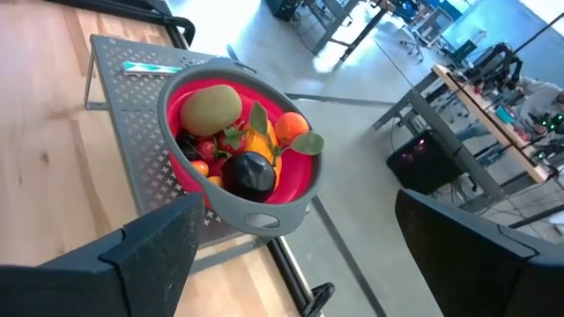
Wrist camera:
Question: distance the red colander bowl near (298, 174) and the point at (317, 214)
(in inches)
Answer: 61.1 inches.

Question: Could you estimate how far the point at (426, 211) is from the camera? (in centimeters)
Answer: 8.9 centimeters.

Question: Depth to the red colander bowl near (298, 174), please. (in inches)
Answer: 13.9 inches.

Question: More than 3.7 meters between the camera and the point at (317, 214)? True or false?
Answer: False.

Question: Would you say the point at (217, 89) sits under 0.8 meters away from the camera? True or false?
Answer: True.

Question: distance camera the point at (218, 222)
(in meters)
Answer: 0.321 meters.

